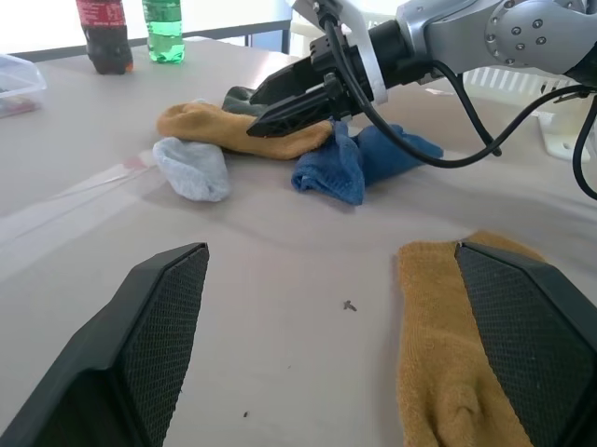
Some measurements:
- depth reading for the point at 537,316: 0.069 meters
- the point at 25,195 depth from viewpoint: 0.283 meters
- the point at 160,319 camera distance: 0.073 meters
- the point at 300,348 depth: 0.185 meters
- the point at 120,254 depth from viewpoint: 0.234 meters
